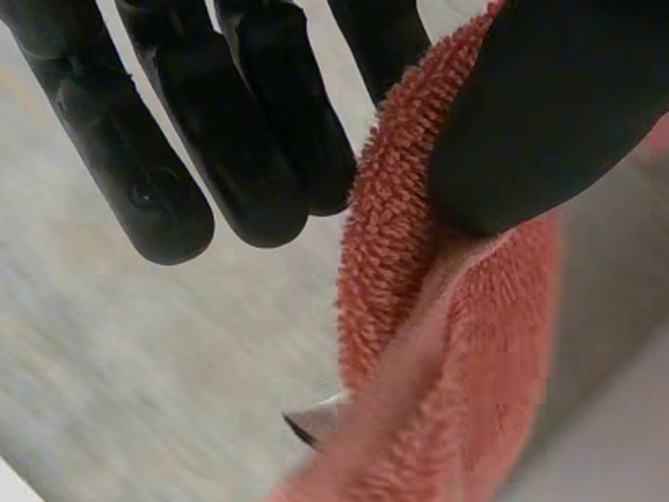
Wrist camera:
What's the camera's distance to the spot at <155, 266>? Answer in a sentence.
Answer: The range from the camera to the spot at <155, 266> is 56.9 centimetres.
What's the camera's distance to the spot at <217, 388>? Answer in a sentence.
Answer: The range from the camera to the spot at <217, 388> is 56.4 centimetres.
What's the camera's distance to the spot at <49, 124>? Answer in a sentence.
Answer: The range from the camera to the spot at <49, 124> is 57.2 centimetres.
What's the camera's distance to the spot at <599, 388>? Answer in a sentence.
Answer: The range from the camera to the spot at <599, 388> is 57.6 centimetres.
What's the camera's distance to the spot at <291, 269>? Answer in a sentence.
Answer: The range from the camera to the spot at <291, 269> is 56.9 centimetres.
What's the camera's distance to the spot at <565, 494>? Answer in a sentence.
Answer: The range from the camera to the spot at <565, 494> is 50.0 centimetres.
